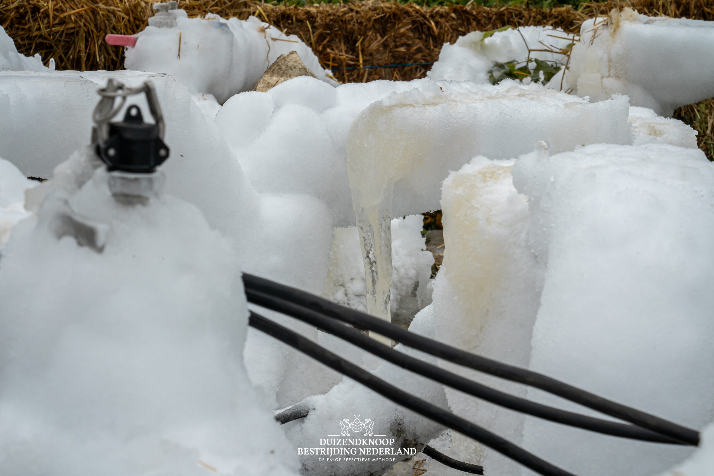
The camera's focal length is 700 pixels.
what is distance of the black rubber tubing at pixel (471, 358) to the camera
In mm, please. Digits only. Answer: 748
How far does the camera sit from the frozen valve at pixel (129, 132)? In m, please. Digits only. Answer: 0.681
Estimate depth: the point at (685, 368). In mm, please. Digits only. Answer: 812
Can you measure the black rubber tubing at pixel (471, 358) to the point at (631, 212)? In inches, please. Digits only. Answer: 12.0
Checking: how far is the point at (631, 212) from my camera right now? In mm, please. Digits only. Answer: 882
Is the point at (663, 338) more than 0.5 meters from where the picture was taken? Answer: Yes
